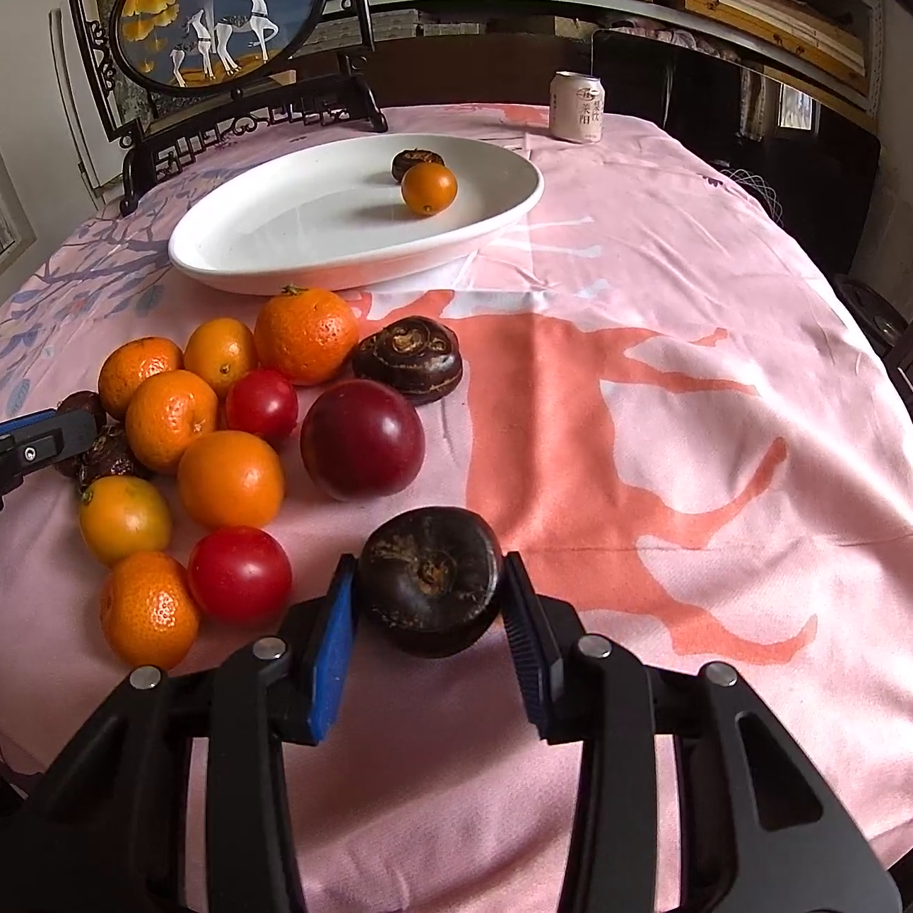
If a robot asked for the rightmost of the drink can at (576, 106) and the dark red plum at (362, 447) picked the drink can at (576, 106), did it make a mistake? no
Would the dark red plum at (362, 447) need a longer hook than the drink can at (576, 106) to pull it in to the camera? no
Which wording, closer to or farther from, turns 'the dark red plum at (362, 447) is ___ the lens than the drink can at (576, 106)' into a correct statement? closer to
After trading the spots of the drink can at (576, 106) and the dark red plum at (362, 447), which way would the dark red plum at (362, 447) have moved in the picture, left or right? right
